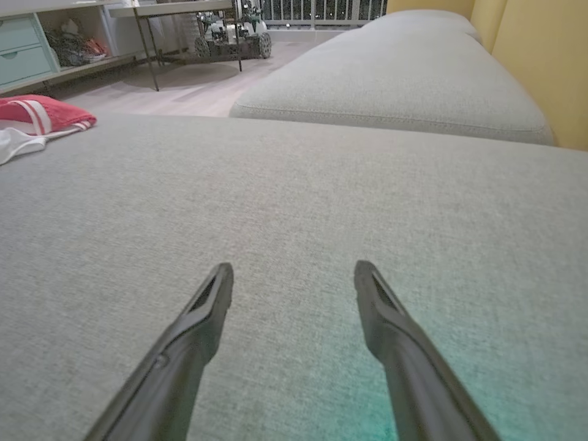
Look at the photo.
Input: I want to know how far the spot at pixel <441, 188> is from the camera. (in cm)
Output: 20.8 centimetres
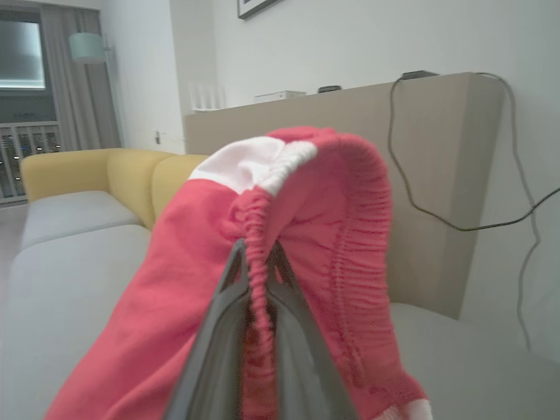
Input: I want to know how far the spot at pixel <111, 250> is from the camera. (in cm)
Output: 103.2 centimetres
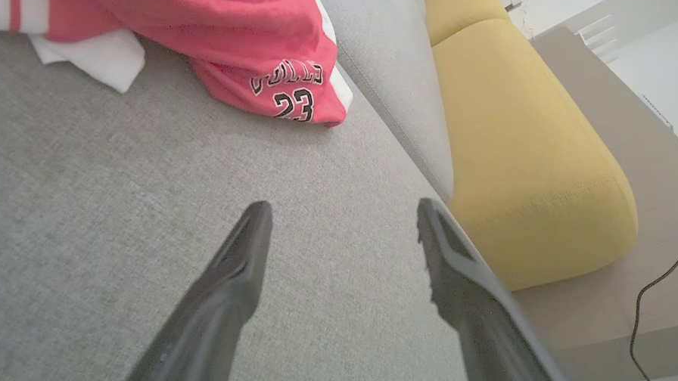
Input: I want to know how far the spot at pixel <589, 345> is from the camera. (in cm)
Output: 83.4 centimetres
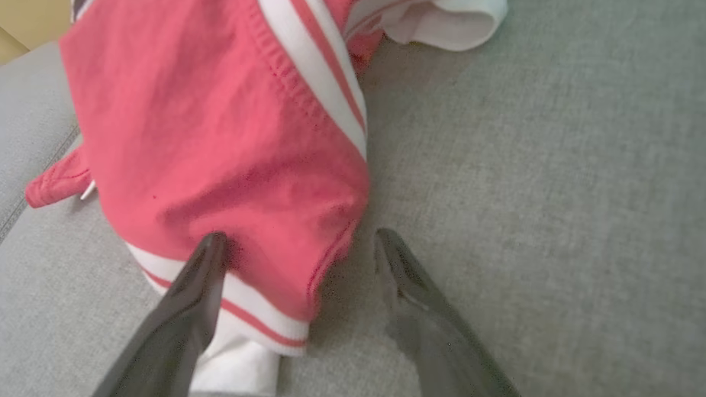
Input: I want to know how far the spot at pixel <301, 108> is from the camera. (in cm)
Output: 10.0 centimetres
